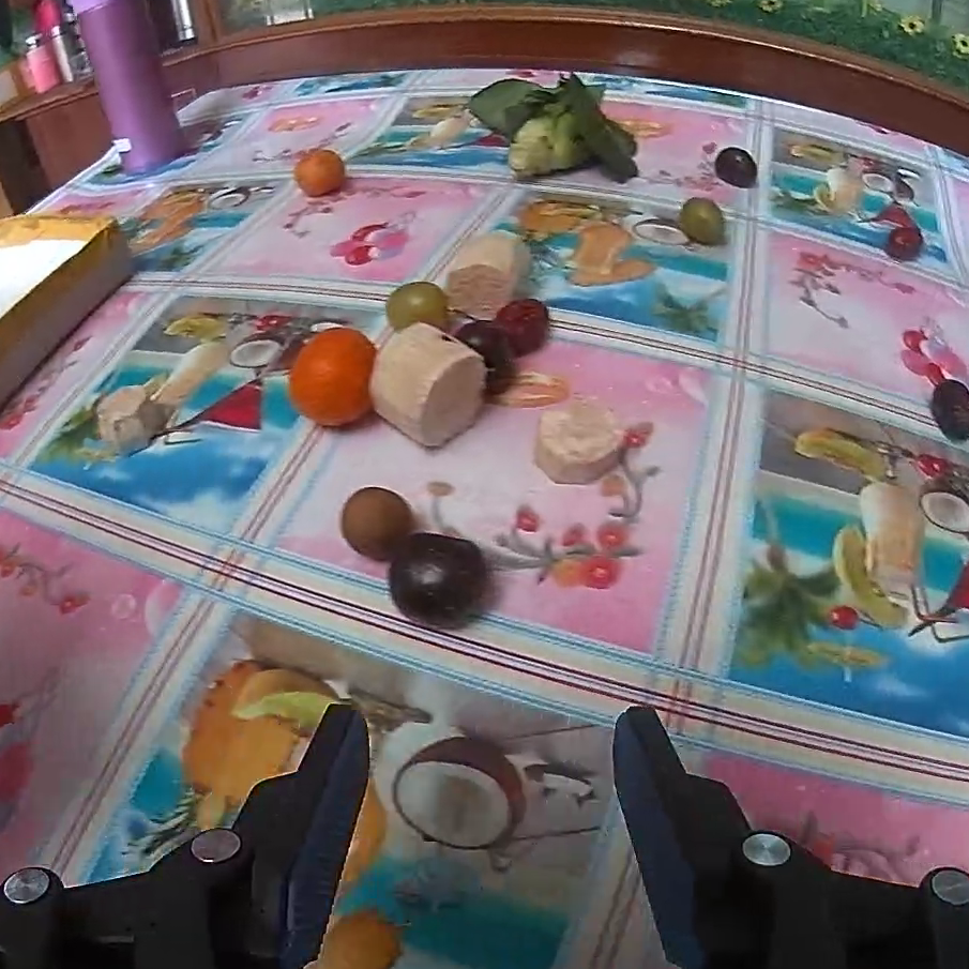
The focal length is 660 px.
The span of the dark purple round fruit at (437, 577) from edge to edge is 27 mm.
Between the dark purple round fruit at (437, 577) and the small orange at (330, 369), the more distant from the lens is the small orange.
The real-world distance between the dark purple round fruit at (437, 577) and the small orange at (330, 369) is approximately 88 mm.
